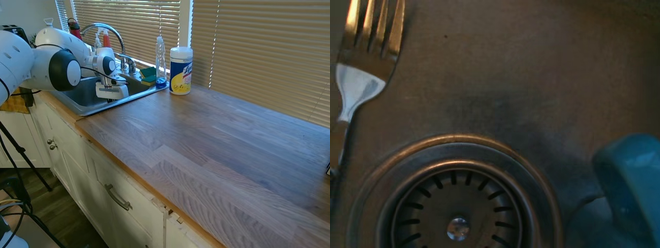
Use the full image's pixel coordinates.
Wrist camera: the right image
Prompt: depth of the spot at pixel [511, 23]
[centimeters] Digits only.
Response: 15.1

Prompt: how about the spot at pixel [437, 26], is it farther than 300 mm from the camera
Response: No

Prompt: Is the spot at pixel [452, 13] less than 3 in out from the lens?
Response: No

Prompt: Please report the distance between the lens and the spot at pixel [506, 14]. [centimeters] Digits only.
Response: 15.1

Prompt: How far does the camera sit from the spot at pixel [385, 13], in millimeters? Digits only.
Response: 142

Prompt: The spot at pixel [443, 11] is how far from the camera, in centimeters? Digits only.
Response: 14.7

